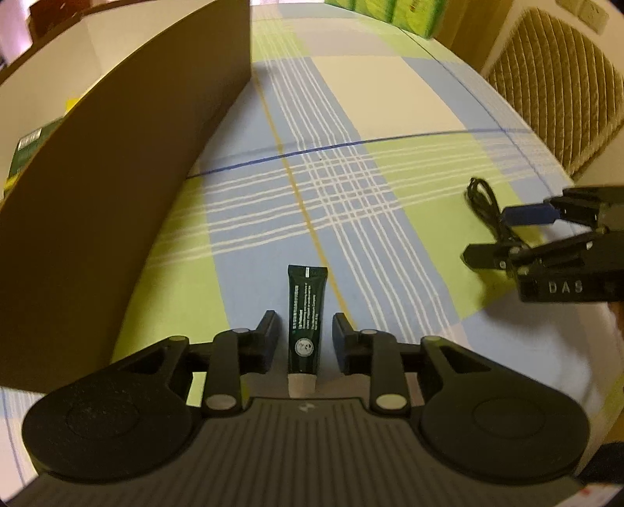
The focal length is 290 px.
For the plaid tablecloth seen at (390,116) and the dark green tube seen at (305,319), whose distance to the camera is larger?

The plaid tablecloth.

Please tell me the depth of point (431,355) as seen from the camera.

8.1 centimetres.

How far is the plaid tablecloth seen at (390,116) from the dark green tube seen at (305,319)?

22.9 centimetres.

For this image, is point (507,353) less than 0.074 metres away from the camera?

Nope.

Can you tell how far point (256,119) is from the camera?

25.3 centimetres.

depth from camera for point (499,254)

16.5 centimetres.

